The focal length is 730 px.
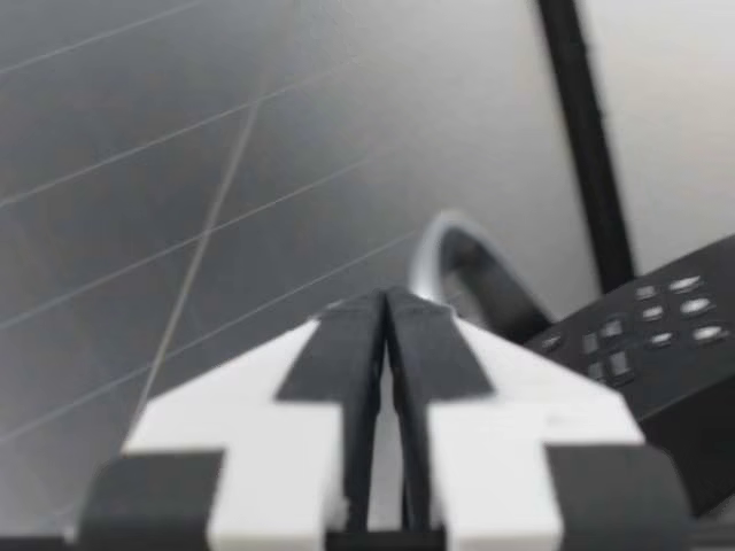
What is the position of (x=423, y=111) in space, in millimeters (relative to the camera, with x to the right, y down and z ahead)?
(17, -83, 383)

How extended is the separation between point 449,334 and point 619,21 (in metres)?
0.390

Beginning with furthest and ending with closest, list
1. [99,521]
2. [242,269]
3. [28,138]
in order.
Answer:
[242,269]
[28,138]
[99,521]

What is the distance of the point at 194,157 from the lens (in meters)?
0.333

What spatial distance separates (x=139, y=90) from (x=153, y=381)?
5.32 inches

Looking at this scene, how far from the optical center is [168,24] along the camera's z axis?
12.48 inches

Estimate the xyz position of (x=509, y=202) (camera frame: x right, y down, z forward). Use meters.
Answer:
(0.069, -0.040, 0.425)

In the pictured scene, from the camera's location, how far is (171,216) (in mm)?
335

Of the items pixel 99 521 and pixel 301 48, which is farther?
pixel 301 48

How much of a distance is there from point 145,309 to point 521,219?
21.8 centimetres

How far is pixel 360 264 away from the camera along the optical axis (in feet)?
1.267

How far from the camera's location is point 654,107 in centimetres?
45.0

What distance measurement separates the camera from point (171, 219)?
33.5cm

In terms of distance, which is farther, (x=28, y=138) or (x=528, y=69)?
(x=528, y=69)

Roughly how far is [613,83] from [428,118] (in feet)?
0.415

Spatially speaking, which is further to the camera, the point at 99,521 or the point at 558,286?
the point at 558,286

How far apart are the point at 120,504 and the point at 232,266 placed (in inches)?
11.98

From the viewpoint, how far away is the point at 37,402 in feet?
1.078

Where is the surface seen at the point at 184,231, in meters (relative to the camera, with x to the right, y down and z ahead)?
(-0.095, -0.019, 0.339)

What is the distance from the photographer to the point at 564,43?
1.358ft

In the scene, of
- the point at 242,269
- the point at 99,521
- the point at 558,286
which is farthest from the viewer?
the point at 558,286

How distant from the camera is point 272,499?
0.181 ft

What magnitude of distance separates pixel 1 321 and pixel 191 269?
8.3 cm
